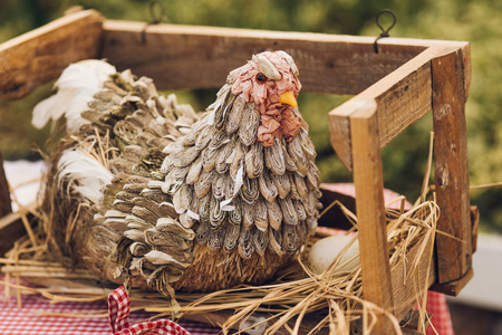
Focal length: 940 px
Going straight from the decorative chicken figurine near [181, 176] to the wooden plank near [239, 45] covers two hundred fifty-five millimetres.
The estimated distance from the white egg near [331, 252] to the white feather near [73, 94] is three hundred thirty-three millimetres.
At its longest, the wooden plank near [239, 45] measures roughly three hundred sixty-nine millimetres.
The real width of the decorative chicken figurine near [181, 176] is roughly one hundred eighty millimetres.
